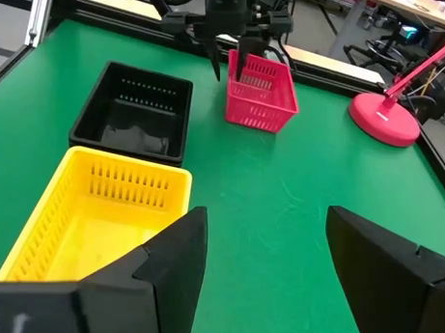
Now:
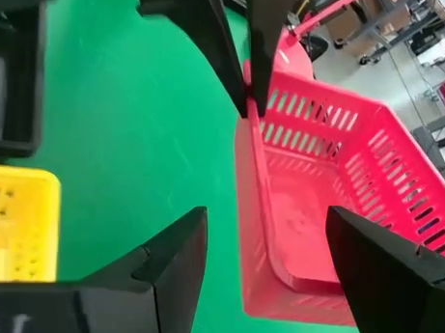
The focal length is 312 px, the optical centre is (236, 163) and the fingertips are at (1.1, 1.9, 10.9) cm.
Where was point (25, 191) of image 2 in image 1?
[174, 185]
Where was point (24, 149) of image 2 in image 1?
[175, 160]
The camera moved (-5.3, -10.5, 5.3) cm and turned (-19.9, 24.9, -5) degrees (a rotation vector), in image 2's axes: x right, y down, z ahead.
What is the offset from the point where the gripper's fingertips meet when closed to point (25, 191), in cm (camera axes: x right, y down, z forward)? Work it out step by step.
In image 1: (174, 185)
Lens distortion: small
Corrected for the turn = (174, 185) rotated by (19.9, -24.9, 5) degrees = (3, 51)
Parallax in y = 51 - 191 = -140 px
Pixels from centre = 51 - 163 = -112 px
Depth = (focal length × move down - pixels from centre × move ahead) / parallax = (312 × (-10.5) - (-112) × 5.3) / (-140) = (-3276 - (-593.6)) / (-140) = -2682.4 / (-140) = 19.2 cm
Right of the camera ≈ -13.2 cm
Down from the camera ≈ 1.8 cm
Offset = (right, down, depth) - fingertips = (-13.2, 1.8, 19.2) - (1.1, 1.9, 10.9) = (-14.3, -0.1, 8.3) cm
Between the fingers? no
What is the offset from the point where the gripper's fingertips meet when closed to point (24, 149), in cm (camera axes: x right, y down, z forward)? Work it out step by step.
In image 1: (175, 160)
Lens distortion: small
Corrected for the turn = (175, 160) rotated by (19.9, -24.9, 5) degrees = (2, 16)
Parallax in y = 16 - 149 = -133 px
Pixels from centre = 16 - 163 = -147 px
Depth = (focal length × move down - pixels from centre × move ahead) / parallax = (312 × (-10.5) - (-147) × 5.3) / (-133) = (-3276 - (-779.1)) / (-133) = -2496.9 / (-133) = 18.8 cm
Right of the camera = (x - centre x) × depth / focal length = (24 - 236) × 18.8 / 312 = -12.8 cm
Down from the camera = (y - centre y) × depth / focal length = (149 - 163) × 18.8 / 312 = -0.8 cm
Offset = (right, down, depth) - fingertips = (-12.8, -0.8, 18.8) - (1.1, 1.9, 10.9) = (-13.9, -2.7, 7.9) cm
Between the fingers? no
